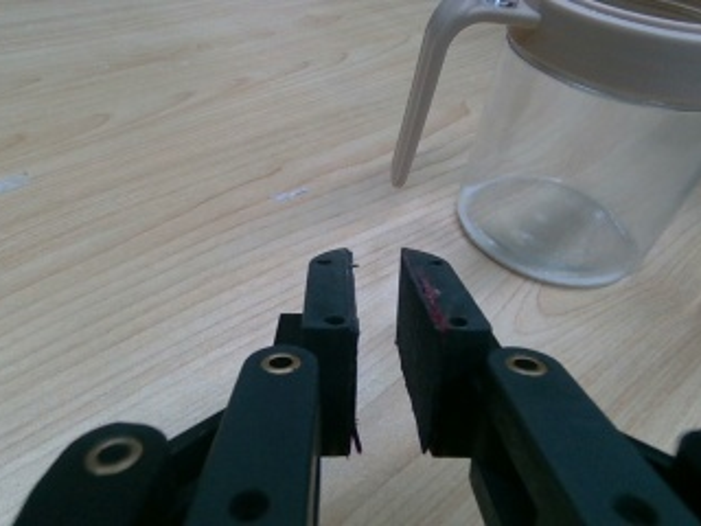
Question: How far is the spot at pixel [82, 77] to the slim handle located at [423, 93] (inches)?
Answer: Straight line: 8.8 inches.

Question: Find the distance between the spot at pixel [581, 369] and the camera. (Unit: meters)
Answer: Somewhere near 0.161 meters.

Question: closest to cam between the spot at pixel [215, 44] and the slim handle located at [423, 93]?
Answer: Going with the slim handle located at [423, 93].

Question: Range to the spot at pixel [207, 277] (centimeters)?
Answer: Its depth is about 17.4 centimeters.

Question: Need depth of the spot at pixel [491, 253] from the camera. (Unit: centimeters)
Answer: That's 19.2 centimeters.

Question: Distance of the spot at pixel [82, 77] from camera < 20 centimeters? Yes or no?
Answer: No

